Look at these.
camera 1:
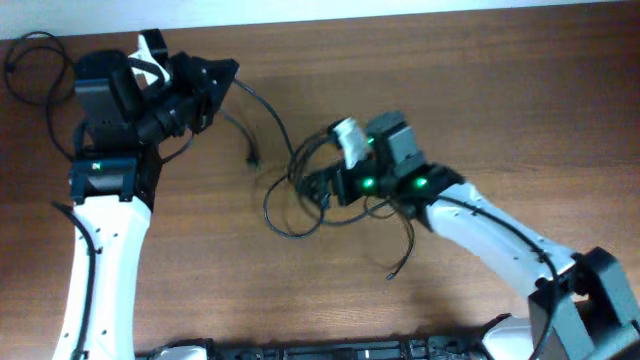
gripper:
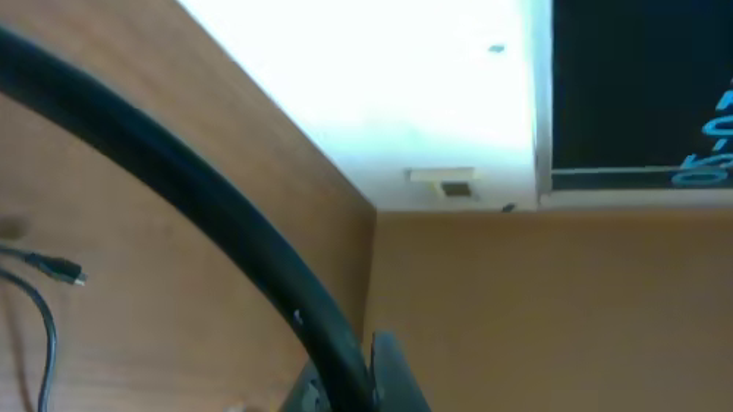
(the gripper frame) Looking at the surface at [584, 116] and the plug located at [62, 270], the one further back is the surface at [584, 116].
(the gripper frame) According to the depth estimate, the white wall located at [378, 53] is five hundred seventy-six millimetres from the camera.
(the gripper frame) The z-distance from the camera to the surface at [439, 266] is one thousand forty-eight millimetres.
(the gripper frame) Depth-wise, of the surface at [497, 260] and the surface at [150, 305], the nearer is the surface at [150, 305].
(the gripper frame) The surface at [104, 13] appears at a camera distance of four hundred thirty-three millimetres.
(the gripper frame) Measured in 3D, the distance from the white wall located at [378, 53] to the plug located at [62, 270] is four hundred four millimetres.
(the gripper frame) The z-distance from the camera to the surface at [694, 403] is eight hundred thirty-one millimetres.
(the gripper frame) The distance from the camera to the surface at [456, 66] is five hundred eighty-six millimetres.
